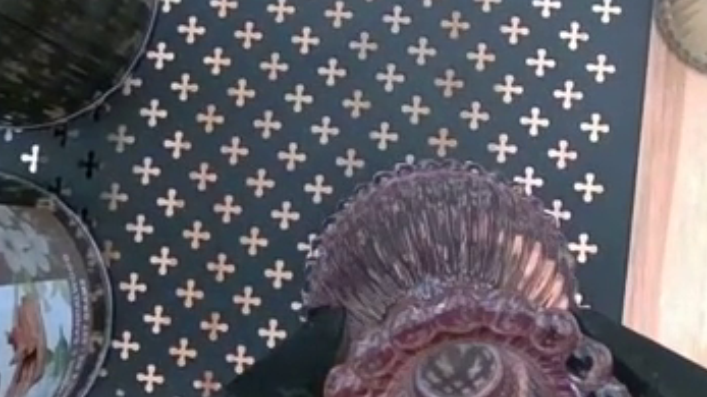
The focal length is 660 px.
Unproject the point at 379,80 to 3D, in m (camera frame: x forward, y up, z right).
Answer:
(0.180, 0.032, 0.008)

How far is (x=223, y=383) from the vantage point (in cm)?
17.9

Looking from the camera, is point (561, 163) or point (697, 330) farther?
point (697, 330)

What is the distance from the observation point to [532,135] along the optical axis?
175 millimetres

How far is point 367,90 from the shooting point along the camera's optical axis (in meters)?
0.181

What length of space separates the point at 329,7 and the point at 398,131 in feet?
0.128

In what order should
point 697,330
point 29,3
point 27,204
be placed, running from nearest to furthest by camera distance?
point 29,3
point 27,204
point 697,330

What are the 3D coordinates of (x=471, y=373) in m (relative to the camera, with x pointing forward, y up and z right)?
(0.084, -0.023, 0.015)

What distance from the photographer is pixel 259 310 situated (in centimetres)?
18.0

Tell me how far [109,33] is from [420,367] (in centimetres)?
12.9

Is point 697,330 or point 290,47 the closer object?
point 290,47

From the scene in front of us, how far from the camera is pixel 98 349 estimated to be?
7.05 inches

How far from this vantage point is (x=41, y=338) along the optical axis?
0.490 feet

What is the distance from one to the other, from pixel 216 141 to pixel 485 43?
0.077 metres

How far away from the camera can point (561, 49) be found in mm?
175

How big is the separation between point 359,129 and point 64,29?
0.074 meters

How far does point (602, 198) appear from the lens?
0.561 ft
